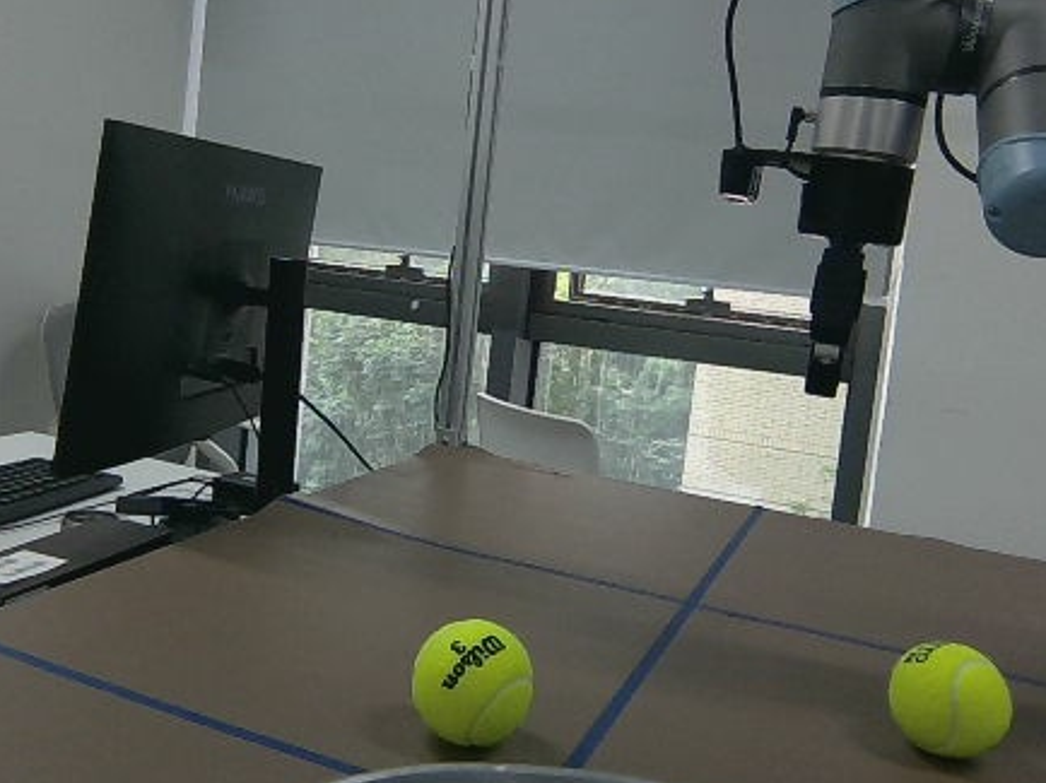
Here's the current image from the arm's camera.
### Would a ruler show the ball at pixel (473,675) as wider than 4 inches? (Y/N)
N

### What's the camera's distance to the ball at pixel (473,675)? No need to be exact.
In this image, the depth of the ball at pixel (473,675) is roughly 24 inches.

